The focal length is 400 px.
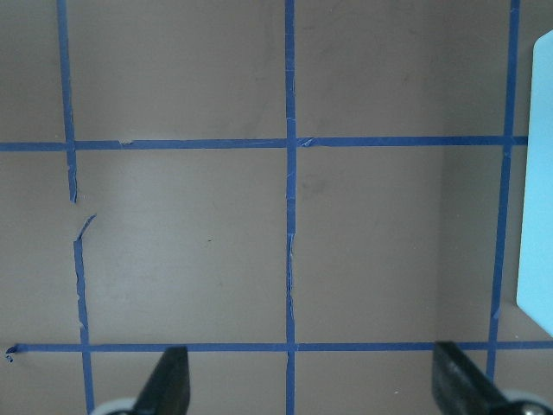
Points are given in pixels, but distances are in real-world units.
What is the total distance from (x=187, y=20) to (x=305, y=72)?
0.136 metres

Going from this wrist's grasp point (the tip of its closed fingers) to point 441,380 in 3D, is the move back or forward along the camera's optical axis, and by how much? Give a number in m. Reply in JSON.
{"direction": "back", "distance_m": 0.022}

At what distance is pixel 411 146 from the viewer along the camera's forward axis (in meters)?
0.440

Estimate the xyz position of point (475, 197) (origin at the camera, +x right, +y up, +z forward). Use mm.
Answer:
(217, 8, 447)

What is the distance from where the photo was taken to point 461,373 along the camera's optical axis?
12.2 centimetres

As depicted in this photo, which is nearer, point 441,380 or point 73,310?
point 441,380

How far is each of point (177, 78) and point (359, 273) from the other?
29.8 cm

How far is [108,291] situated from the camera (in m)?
0.468

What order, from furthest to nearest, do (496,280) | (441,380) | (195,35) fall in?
(496,280), (195,35), (441,380)

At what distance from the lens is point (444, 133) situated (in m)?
0.437

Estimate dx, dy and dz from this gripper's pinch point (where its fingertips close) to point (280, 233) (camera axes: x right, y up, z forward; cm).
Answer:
(-1.2, 2.7, 29.6)

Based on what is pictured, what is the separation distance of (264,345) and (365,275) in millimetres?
146

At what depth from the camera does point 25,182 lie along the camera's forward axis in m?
0.450

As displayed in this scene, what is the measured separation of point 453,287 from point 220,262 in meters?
0.271

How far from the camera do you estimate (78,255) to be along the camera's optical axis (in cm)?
46.2

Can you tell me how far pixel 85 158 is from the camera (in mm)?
445

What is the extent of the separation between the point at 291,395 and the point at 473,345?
0.739 ft

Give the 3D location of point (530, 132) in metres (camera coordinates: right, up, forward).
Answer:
(0.270, 0.078, 0.433)

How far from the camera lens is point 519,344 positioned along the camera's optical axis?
18.59 inches

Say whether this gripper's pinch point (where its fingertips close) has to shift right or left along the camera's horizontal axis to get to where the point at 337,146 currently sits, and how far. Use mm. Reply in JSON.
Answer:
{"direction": "right", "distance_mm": 51}

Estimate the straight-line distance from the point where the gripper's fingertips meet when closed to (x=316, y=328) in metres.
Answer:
0.326

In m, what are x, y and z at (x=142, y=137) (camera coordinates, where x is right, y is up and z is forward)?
(-0.154, 0.074, 0.442)

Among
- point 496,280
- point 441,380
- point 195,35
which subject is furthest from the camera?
point 496,280

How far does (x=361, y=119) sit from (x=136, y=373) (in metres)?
0.400

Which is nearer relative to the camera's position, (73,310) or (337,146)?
(337,146)

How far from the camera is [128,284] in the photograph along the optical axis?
1.532 feet

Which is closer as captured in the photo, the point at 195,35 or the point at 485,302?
the point at 195,35
